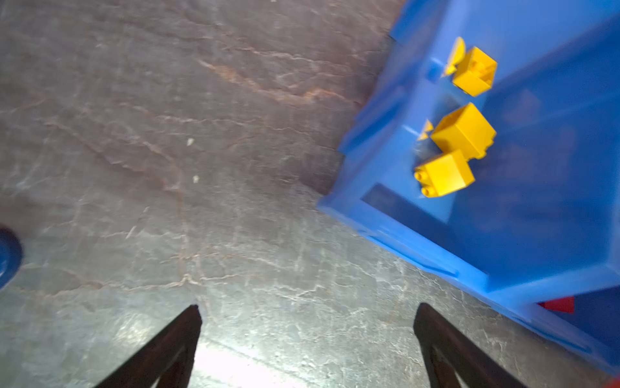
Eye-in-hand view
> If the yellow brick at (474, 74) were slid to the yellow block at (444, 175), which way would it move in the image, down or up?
down
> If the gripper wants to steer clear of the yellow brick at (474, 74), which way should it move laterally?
left
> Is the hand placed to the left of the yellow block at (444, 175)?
Yes
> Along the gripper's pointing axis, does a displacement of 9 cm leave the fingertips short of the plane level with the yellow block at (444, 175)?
Yes
